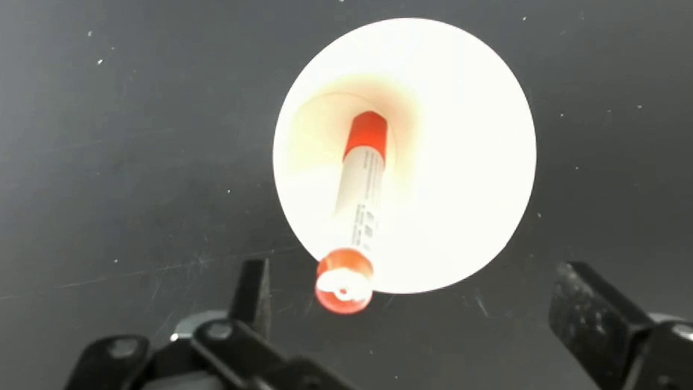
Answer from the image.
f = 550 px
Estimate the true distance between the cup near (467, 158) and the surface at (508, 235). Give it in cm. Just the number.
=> 3.3
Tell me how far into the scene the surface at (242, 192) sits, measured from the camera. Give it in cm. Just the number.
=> 27.6
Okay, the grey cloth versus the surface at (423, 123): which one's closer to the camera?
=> Grey cloth not found.
